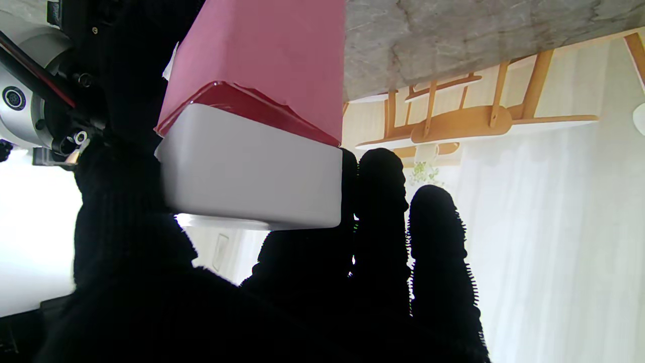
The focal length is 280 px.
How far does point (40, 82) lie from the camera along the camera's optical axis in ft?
0.47

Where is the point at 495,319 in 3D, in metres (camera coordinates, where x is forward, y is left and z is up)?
(0.356, -0.235, -0.175)

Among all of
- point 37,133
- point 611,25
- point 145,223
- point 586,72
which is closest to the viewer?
point 145,223

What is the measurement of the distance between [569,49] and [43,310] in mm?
4423

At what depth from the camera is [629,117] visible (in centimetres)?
31.1

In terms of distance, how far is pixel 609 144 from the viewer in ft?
1.04

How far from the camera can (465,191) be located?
432 millimetres

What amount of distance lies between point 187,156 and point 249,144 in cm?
1.8

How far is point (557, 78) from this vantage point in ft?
1.24

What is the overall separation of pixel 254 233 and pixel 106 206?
887mm

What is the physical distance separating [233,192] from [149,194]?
21 mm

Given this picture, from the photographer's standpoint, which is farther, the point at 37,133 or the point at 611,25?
the point at 611,25

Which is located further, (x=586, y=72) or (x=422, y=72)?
(x=422, y=72)

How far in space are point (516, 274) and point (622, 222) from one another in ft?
0.39

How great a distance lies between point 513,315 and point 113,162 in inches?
17.30

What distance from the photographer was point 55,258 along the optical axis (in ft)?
9.45

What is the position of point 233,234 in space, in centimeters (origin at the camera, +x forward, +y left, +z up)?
(101.6, 30.1, -17.9)

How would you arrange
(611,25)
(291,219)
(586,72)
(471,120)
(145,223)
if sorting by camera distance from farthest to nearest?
(471,120) → (586,72) → (611,25) → (291,219) → (145,223)

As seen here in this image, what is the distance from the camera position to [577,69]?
361 mm

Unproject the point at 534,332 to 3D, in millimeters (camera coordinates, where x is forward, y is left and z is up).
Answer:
(323, -260, -175)

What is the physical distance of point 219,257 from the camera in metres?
1.04

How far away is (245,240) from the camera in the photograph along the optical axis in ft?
3.12
